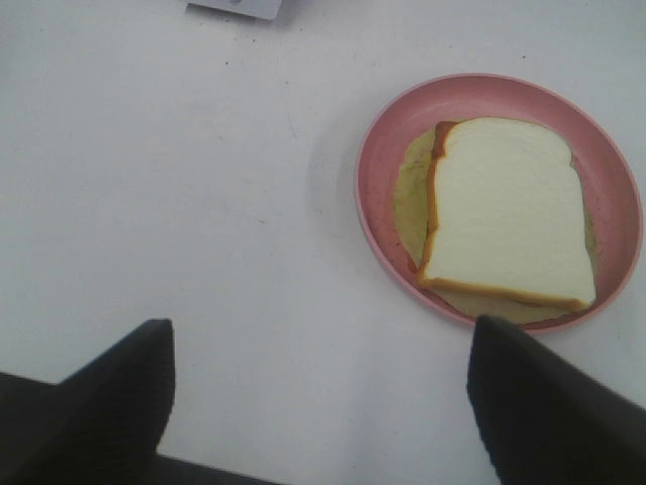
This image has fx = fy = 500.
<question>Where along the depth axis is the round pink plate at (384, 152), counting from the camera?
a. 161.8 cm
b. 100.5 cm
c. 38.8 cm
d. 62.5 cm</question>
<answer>c</answer>
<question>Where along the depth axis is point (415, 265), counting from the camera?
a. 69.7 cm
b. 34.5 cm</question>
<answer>b</answer>
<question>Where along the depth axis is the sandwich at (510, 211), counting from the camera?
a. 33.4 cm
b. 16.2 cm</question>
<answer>a</answer>
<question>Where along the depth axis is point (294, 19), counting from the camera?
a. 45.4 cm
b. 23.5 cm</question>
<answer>a</answer>
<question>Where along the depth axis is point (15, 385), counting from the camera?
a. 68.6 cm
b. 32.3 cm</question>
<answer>b</answer>
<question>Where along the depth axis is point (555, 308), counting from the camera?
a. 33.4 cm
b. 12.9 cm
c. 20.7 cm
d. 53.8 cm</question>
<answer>a</answer>
